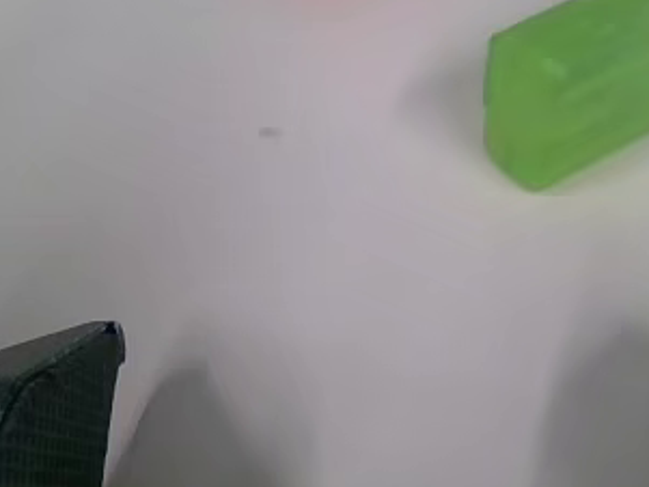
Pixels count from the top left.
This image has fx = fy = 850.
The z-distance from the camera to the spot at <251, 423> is 10.5 centimeters.
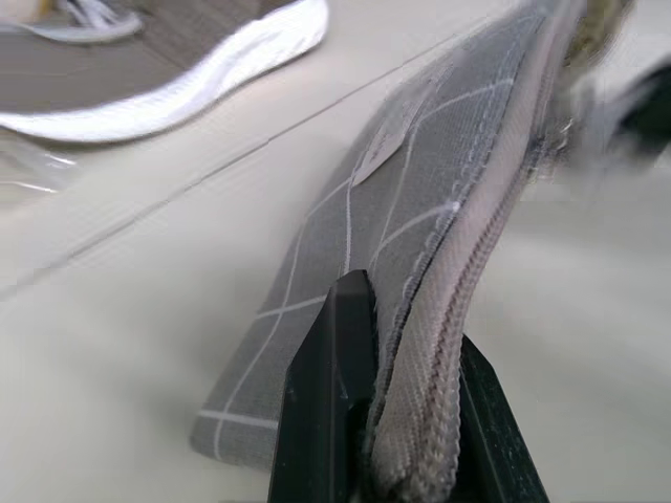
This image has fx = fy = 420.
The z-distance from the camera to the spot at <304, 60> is 35.8 centimeters.
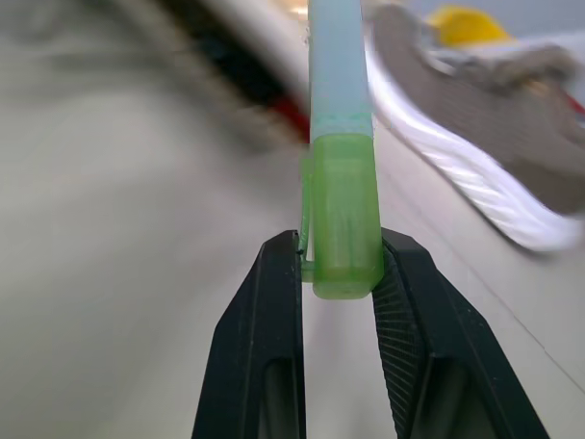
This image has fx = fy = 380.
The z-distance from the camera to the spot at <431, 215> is 32.1 centimeters.
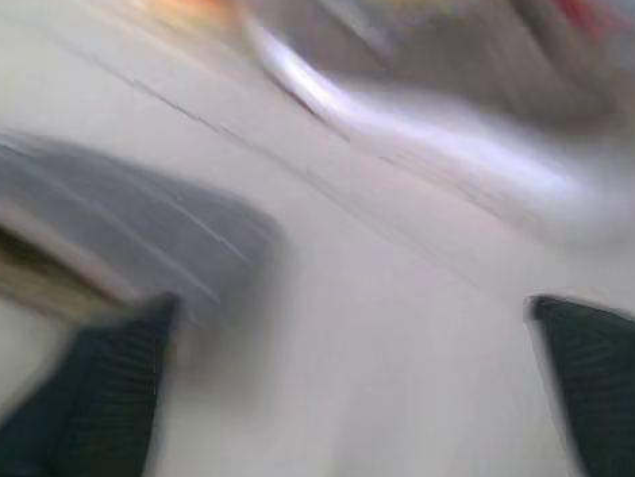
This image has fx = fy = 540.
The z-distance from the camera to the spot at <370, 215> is 32.8 centimeters.
